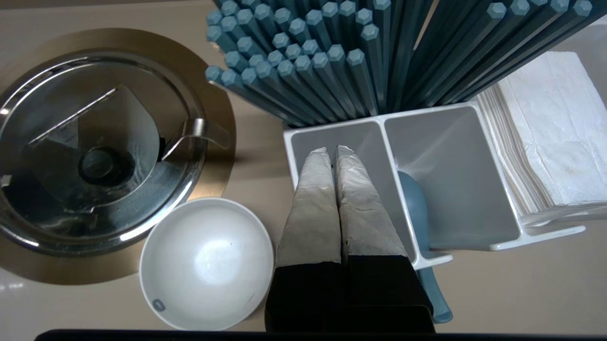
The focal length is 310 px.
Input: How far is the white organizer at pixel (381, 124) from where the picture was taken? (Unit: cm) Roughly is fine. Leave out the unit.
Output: 21
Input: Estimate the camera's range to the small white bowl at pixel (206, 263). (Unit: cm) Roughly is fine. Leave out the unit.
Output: 30
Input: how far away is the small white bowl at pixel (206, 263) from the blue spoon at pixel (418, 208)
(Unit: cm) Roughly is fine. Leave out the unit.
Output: 20
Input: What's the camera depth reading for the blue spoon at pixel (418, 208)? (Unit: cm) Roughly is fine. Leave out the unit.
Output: 27
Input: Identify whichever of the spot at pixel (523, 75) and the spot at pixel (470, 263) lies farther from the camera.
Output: spot at pixel (470, 263)
